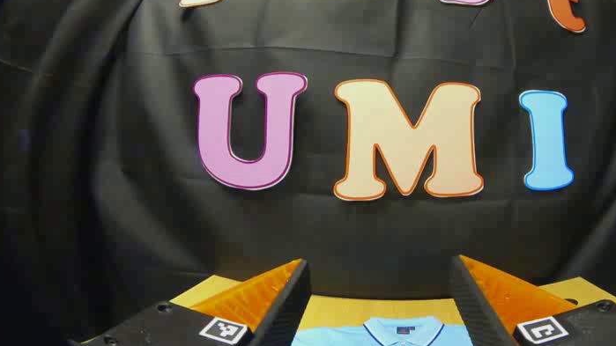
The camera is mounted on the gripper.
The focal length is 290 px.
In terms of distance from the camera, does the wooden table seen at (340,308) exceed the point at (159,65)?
Nope.
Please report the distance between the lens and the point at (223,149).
0.665m.
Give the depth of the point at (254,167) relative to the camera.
0.651m.
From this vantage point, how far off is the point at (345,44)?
0.581m.
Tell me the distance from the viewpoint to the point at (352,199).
0.608m.
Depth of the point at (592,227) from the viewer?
0.457m.
